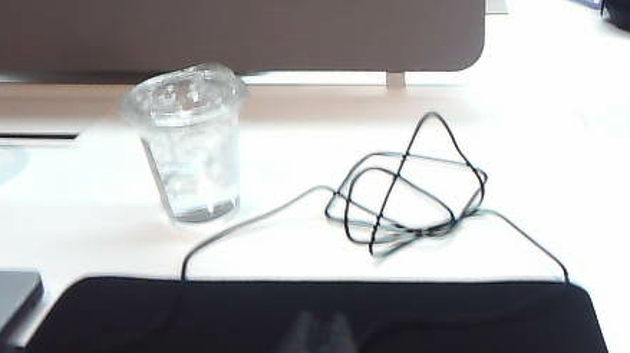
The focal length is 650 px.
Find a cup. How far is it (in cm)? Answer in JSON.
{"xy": [184, 112], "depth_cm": 48.2}
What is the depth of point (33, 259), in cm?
50.0
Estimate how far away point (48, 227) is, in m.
0.537
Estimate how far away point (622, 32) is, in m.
0.906
